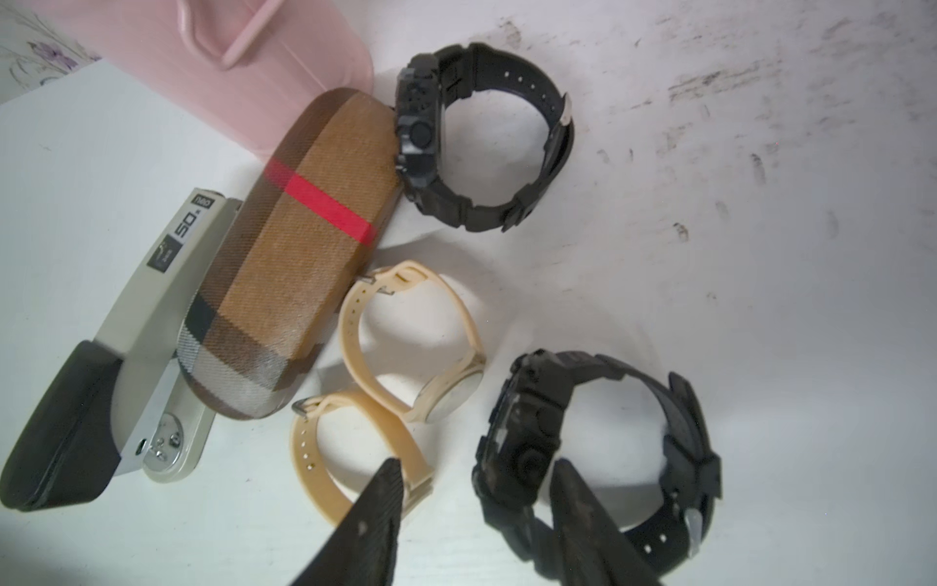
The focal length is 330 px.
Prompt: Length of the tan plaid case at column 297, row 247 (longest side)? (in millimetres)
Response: 156 mm

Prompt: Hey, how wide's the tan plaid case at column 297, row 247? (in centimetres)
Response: 5.8 cm

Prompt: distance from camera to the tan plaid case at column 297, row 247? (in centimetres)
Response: 14.7 cm

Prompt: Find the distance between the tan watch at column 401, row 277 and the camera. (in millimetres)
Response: 163 mm

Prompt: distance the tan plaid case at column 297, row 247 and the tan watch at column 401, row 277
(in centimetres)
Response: 4.8 cm

